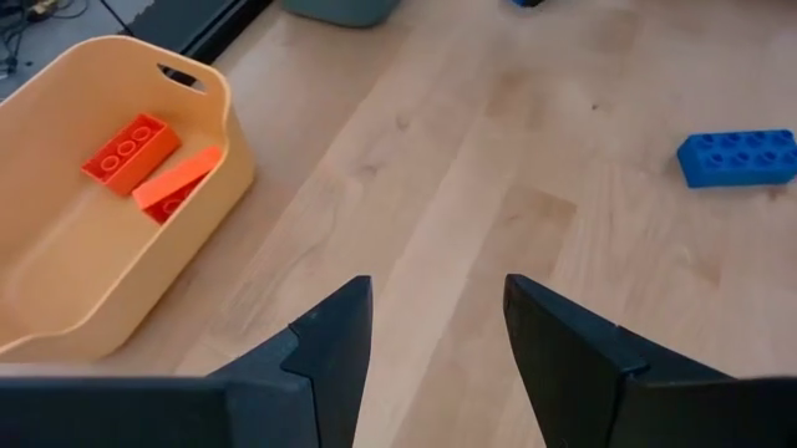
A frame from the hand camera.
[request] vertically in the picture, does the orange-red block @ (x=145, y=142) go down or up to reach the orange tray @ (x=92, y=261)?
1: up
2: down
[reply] 2: down
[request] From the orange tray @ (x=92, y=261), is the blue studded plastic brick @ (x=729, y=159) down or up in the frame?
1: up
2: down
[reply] 1: up
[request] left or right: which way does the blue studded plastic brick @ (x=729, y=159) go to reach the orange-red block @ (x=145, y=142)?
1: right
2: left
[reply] 2: left
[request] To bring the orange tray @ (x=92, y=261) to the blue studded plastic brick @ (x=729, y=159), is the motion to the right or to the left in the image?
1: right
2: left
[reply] 1: right
